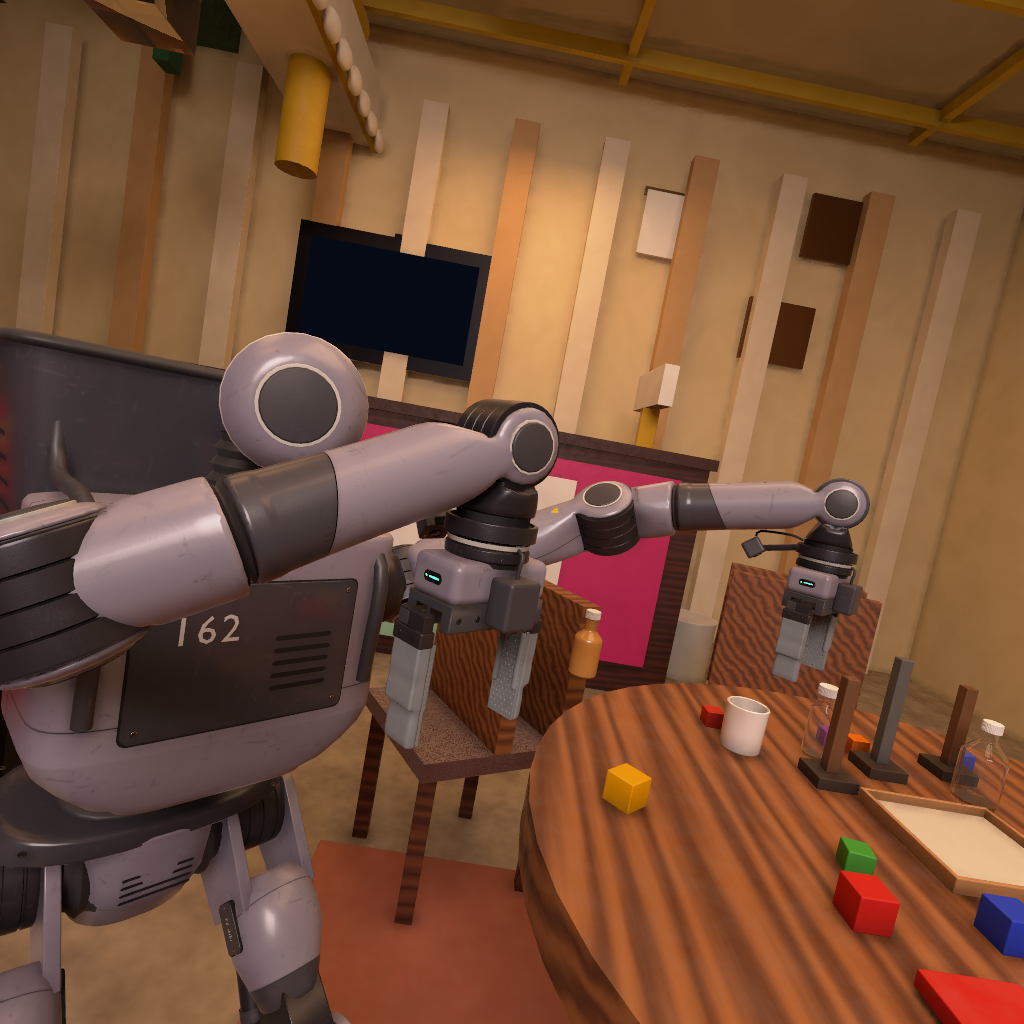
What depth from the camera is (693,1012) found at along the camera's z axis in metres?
0.532

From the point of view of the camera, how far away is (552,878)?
0.668m

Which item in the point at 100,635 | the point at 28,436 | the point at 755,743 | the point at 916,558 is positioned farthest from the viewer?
the point at 916,558

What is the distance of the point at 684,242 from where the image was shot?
14.633ft

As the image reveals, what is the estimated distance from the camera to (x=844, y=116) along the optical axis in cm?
447.1

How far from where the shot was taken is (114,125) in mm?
4436

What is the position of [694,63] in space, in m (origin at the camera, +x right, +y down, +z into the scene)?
(1.199, -2.948, 4.076)

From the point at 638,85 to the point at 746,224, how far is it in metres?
1.264

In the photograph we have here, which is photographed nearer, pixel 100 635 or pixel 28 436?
pixel 100 635

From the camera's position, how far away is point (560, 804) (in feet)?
2.669

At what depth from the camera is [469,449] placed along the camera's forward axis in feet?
1.331

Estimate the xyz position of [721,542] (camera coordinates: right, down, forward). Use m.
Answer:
(1.587, 0.231, 4.697)

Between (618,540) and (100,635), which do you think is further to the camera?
(618,540)

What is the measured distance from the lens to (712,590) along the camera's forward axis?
4735 millimetres

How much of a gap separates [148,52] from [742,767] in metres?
5.607

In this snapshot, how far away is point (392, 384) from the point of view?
452.2cm

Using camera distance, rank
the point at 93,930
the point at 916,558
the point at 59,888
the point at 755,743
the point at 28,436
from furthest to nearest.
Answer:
the point at 916,558
the point at 93,930
the point at 755,743
the point at 59,888
the point at 28,436

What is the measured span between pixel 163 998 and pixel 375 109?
4883mm

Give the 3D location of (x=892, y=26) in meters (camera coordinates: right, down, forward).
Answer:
(2.192, -2.797, 3.573)

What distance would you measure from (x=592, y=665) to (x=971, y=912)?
0.694 meters

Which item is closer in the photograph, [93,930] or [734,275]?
[93,930]

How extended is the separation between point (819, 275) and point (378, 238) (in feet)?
10.726

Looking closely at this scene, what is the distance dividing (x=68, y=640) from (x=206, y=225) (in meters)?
5.145
